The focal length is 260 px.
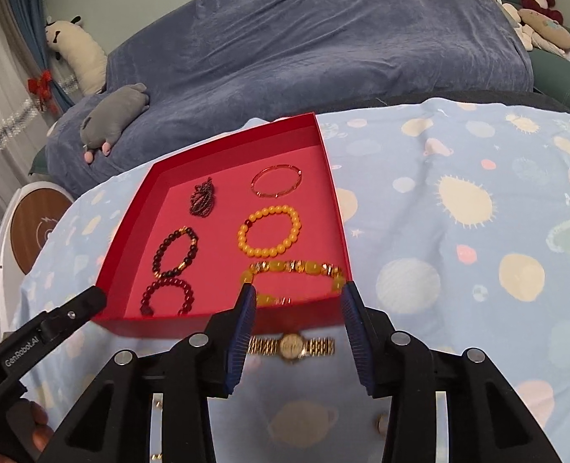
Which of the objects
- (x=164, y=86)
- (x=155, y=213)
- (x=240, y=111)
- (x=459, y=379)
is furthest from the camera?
(x=164, y=86)

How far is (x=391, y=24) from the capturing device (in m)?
0.782

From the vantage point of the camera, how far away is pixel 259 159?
1.116ft

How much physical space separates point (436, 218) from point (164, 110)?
1109 mm

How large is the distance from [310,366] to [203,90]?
1126 millimetres

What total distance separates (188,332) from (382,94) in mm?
841

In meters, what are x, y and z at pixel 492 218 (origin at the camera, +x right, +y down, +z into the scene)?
(0.186, -0.011, 0.180)

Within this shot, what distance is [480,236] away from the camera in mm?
174

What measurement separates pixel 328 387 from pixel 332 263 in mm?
97

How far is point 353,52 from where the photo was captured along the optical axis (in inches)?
30.47

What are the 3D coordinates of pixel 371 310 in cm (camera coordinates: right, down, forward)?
(3.4, 3.1, 9.4)

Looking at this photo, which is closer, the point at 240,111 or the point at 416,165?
the point at 416,165

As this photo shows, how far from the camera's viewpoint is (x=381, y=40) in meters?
0.795

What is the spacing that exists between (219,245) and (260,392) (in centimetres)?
15.1

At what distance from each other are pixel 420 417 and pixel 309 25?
1255 millimetres

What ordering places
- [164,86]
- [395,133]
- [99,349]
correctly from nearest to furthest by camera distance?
1. [99,349]
2. [395,133]
3. [164,86]

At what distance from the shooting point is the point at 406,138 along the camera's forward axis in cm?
28.9

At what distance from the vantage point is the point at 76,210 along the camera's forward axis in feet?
1.651

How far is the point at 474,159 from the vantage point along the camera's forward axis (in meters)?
0.231

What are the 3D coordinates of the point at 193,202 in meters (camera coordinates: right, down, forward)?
(-0.115, -0.037, 0.314)

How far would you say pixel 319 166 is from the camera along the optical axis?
29.4 cm

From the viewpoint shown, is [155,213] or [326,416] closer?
[326,416]

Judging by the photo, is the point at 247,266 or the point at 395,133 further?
the point at 395,133
